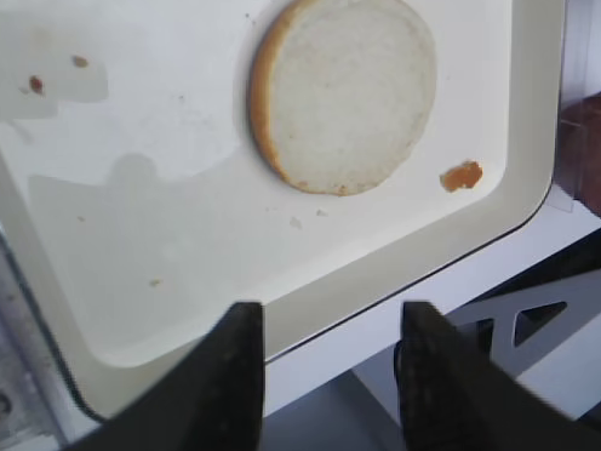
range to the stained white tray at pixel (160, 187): 23 centimeters
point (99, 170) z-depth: 21 centimeters
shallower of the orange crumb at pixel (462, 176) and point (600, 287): the orange crumb at pixel (462, 176)
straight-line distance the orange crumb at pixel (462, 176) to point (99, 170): 18 centimeters
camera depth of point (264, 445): 50 centimeters
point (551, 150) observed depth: 31 centimeters
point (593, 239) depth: 45 centimeters
